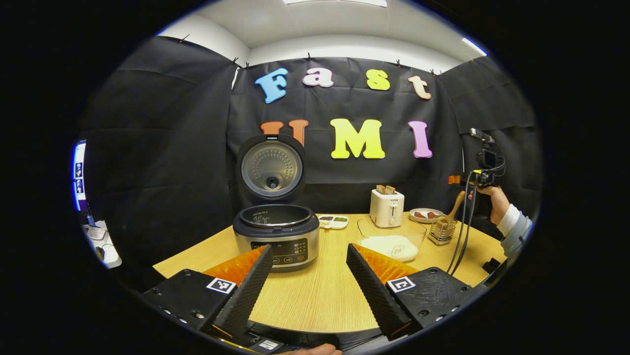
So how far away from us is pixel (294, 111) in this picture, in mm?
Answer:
Approximately 988 mm.
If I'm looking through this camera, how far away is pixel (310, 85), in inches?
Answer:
39 in or so.
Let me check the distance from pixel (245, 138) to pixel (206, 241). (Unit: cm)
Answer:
They're about 83 cm apart.
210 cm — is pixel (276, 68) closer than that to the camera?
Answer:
yes
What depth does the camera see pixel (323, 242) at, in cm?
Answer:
50 cm or so.
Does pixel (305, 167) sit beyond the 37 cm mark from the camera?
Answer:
yes
